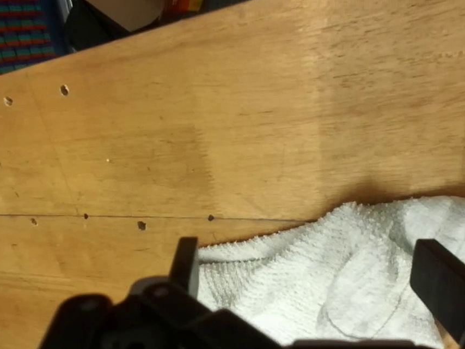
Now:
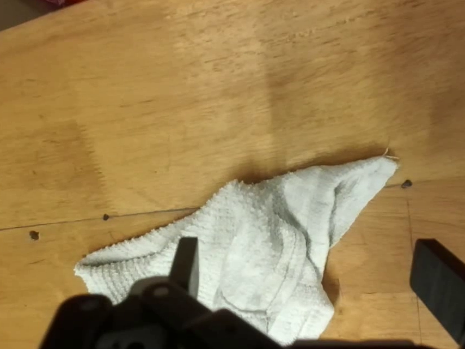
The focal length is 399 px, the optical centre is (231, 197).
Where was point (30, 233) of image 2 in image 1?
[138, 223]
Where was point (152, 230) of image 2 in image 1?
[256, 237]
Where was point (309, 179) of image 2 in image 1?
[437, 210]
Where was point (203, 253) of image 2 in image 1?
[308, 269]
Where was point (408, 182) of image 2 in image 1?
out of view
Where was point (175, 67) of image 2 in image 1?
[300, 80]
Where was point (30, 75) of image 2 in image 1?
[156, 78]
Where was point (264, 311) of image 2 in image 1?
[370, 339]
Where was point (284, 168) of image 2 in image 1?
[406, 193]
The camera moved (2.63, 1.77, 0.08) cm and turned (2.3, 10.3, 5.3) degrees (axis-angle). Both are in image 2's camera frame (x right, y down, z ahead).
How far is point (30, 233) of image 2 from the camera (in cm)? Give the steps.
Same point in image 1: (138, 223)
Lens distortion: small
With the camera's turn undone = (138, 223) rotated by (-2.3, -10.3, -5.3) degrees = (62, 254)
Parallax in x = 62 - 30 = 32 px
Pixels from centre = 62 - 231 = -169 px
Depth = (focal length * move right - pixels from centre * move ahead) / parallax = (399 * 2.63 - (-169) * 0.08) / 32 = (1049.37 - (-13.52)) / 32 = 1062.89 / 32 = 33.2 cm
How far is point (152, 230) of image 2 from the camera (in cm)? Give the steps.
Same point in image 1: (256, 237)
Lens distortion: small
With the camera's turn undone = (256, 237) rotated by (-2.3, -10.3, -5.3) degrees = (188, 254)
Parallax in x = 188 - 152 = 36 px
Pixels from centre = 188 - 231 = -43 px
Depth = (focal length * move right - pixels from centre * move ahead) / parallax = (399 * 2.63 - (-43) * 0.08) / 36 = (1049.37 - (-3.44)) / 36 = 1052.81 / 36 = 29.2 cm
